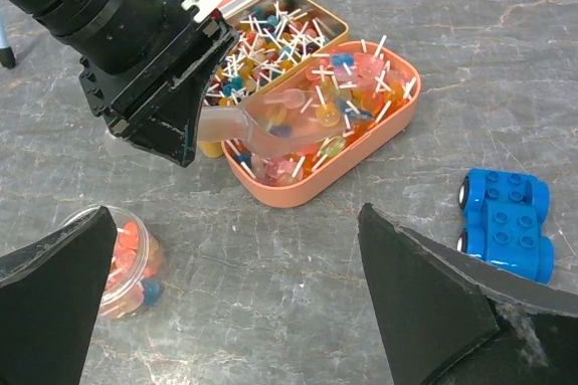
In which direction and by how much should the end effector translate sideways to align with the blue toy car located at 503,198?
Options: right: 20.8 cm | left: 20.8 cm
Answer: right: 20.8 cm
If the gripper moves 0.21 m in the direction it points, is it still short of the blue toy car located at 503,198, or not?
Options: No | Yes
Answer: No
